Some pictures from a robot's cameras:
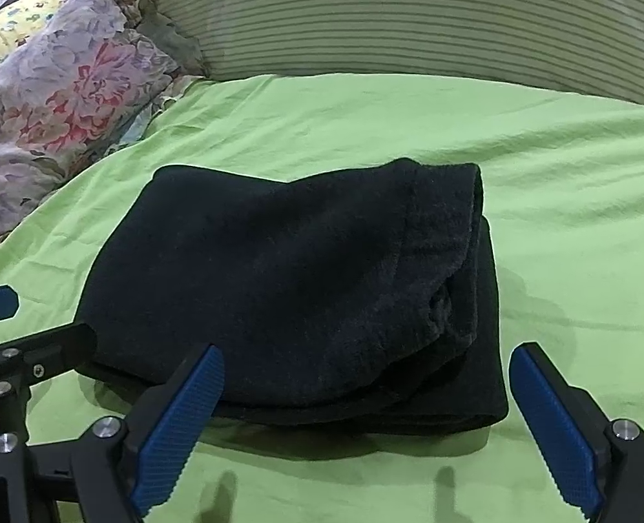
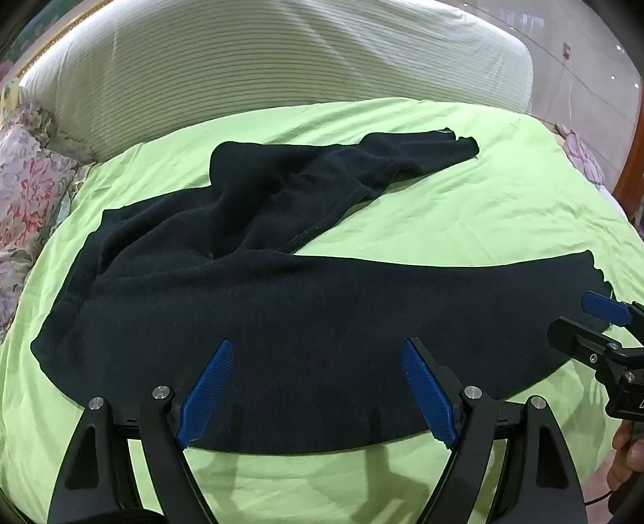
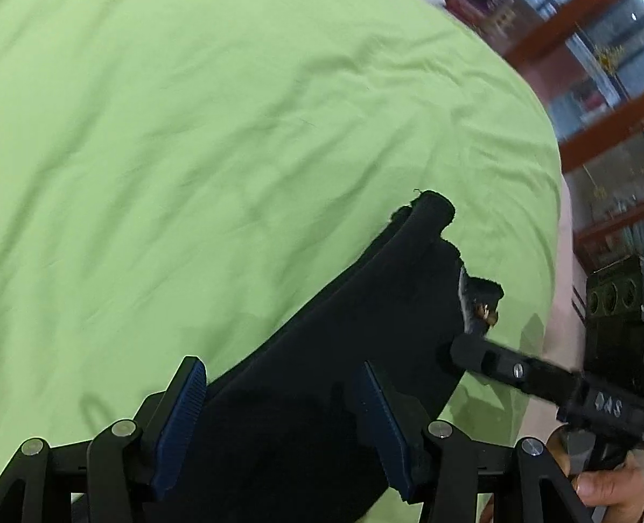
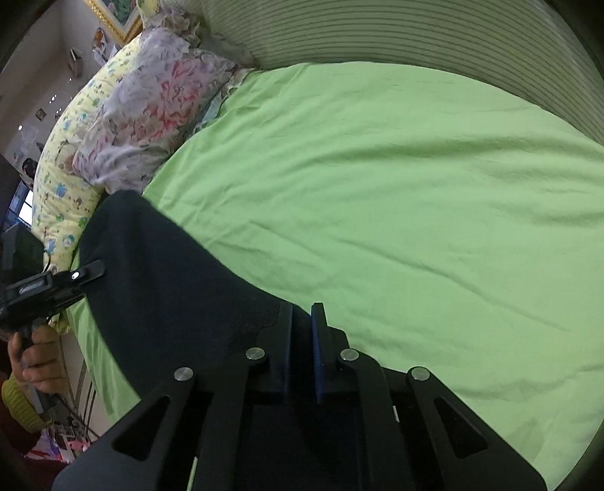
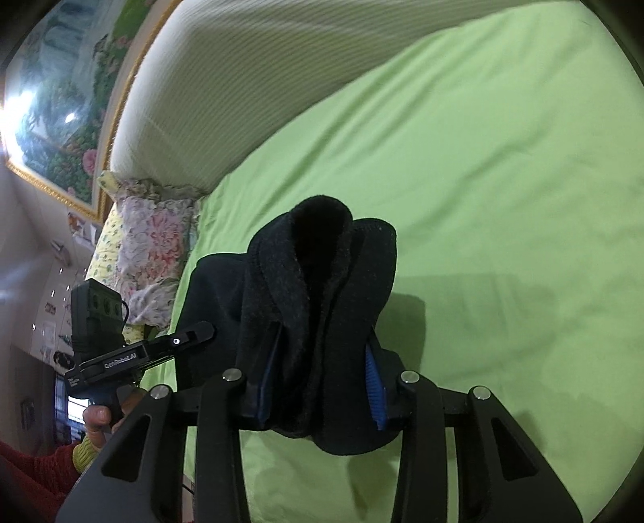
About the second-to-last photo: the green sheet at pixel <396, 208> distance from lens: 17.9 cm.
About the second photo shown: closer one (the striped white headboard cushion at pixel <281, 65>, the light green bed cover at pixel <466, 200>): The light green bed cover.
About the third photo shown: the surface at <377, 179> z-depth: 24.4 cm.
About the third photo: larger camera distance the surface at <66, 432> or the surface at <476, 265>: The surface at <476, 265>.
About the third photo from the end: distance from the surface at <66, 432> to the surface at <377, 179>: 25.6 cm.
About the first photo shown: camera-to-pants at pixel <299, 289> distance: 17.9 cm.
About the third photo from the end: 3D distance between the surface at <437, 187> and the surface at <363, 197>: 8.3 cm.
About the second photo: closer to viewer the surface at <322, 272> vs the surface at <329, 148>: The surface at <322, 272>.
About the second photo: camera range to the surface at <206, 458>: 13.2 cm.
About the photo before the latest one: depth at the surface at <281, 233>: 22.1 cm.
